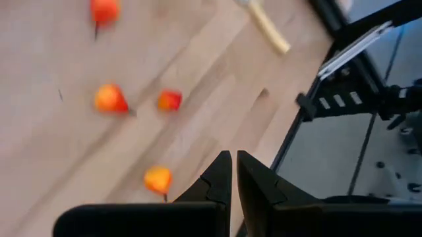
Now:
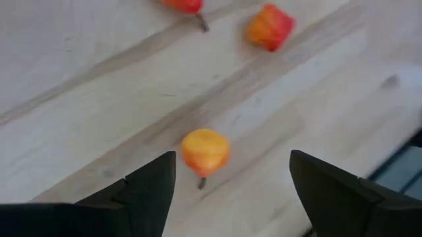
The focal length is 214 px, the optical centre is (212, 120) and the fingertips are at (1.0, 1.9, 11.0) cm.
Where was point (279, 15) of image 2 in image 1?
[170, 95]
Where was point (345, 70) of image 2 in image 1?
[229, 99]
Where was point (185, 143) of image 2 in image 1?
[145, 178]
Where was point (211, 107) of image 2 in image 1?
[153, 153]
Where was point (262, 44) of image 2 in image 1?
[170, 107]
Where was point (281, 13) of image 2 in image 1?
[171, 94]
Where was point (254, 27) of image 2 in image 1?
[160, 104]
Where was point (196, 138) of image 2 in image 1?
[149, 174]
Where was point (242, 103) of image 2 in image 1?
[172, 144]
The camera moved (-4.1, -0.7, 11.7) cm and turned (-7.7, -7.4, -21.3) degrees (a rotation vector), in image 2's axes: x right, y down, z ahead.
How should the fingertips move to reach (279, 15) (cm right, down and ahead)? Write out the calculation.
In image 1: (170, 95)
Lens distortion: small
Corrected for the turn = (170, 95) rotated by (7.7, 7.4, 21.3) degrees = (214, 58)
Parallax in x = 214 - 279 = -65 px
Pixels from centre = 214 - 212 = 2 px
Depth = (focal length * move right - pixels from centre * move ahead) / parallax = (214 * (-4.1) - 2 * 11.7) / (-65) = (-877.4 - 23.4) / (-65) = -900.8 / (-65) = 13.9 cm
Right of the camera: about 4.4 cm
Down from the camera: about -7.0 cm
Offset = (right, down, depth) - fingertips = (4.4, -7.0, 13.9) - (1.0, 1.9, 11.0) = (3.4, -8.9, 2.9) cm
Would the fingertips close on that exact spot? no
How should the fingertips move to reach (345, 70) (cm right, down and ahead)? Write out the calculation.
In image 1: (229, 99)
Lens distortion: small
Corrected for the turn = (229, 99) rotated by (7.7, 7.4, 21.3) degrees = (270, 83)
Parallax in x = 270 - 345 = -75 px
Pixels from centre = 270 - 212 = 58 px
Depth = (focal length * move right - pixels from centre * move ahead) / parallax = (214 * (-4.1) - 58 * 11.7) / (-75) = (-877.4 - 678.6) / (-75) = -1556 / (-75) = 20.7 cm
Right of the camera: about 13.0 cm
Down from the camera: about -5.0 cm
Offset = (right, down, depth) - fingertips = (13.0, -5.0, 20.7) - (1.0, 1.9, 11.0) = (12.0, -6.9, 9.7) cm
Would the fingertips close on that exact spot? no
